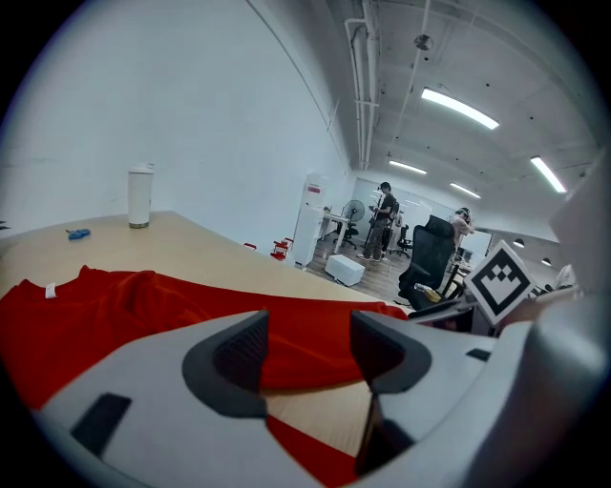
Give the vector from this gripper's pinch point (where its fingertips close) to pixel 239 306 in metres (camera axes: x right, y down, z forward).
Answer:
(-0.100, 0.032, 0.063)

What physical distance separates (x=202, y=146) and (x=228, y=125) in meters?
0.214

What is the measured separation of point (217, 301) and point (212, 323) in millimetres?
110

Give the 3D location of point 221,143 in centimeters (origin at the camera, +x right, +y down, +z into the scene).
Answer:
(-49.1, -57.3, 65.7)

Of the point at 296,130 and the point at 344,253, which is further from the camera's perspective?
the point at 344,253

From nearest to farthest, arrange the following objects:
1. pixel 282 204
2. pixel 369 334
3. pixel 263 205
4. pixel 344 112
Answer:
pixel 369 334
pixel 263 205
pixel 282 204
pixel 344 112

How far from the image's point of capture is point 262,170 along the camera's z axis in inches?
41.65

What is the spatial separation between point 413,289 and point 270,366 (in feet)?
4.596

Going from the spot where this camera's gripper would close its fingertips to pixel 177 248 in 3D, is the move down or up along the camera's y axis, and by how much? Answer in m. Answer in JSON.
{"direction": "up", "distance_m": 0.041}

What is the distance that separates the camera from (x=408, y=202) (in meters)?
3.975

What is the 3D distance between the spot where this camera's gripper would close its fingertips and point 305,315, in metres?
0.099

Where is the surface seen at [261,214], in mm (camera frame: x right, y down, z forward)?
(-422, -255, 1256)

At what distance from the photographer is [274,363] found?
0.378 ft

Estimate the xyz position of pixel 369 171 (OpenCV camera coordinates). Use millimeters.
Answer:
(2016, -2344, 4188)

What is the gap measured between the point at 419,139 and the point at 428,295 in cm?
457.9

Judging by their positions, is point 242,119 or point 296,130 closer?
point 242,119

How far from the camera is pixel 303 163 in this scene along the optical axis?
5.331ft

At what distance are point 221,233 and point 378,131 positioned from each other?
487.9cm

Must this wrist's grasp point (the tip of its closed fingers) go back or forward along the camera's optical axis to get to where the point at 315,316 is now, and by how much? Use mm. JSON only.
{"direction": "forward", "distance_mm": 85}

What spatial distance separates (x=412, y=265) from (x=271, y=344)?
4.289 feet

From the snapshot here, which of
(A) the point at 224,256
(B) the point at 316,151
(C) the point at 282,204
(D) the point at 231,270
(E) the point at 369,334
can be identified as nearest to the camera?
(E) the point at 369,334

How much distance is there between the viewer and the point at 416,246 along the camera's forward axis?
117.3 centimetres

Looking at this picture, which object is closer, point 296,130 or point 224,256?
point 224,256

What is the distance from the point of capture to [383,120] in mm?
2881

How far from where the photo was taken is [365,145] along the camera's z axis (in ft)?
10.081

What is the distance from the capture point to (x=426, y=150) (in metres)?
3.354

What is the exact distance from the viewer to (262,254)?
0.372 m
